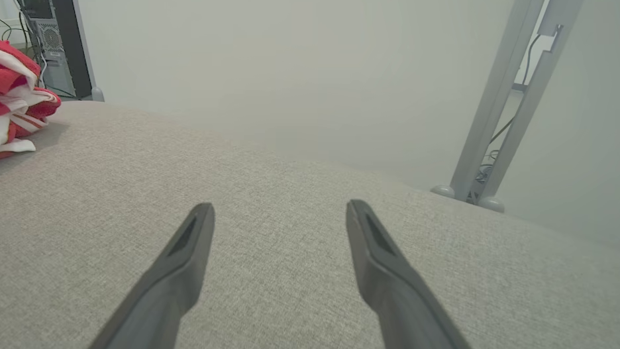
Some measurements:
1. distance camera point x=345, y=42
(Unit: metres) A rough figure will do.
Approximately 0.52 m.
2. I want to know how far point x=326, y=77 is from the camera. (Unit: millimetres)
About 562 mm from the camera.
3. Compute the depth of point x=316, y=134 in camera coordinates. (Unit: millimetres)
Maybe 620 mm.
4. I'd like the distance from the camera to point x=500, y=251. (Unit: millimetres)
Somewhere near 235 mm.
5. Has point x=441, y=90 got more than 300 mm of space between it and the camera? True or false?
True
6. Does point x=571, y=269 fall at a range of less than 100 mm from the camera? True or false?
False
